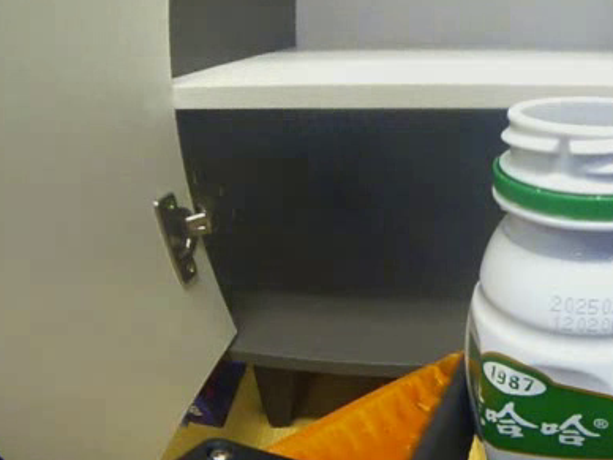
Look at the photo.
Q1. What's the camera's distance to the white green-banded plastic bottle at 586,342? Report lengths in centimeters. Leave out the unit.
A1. 7.8

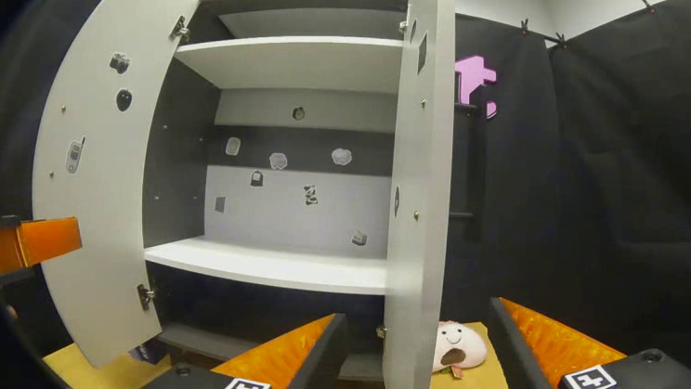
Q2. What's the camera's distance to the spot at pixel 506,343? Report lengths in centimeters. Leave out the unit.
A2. 9.6

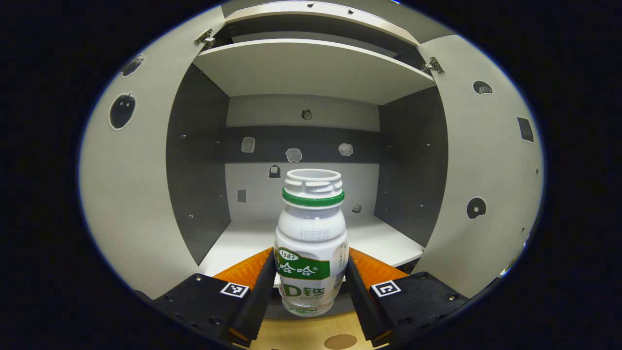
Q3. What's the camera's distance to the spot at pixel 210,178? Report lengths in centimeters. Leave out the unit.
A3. 31.4

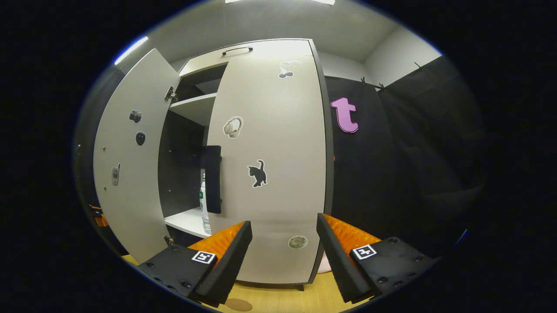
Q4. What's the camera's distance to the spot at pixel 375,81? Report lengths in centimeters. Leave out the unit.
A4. 112.5

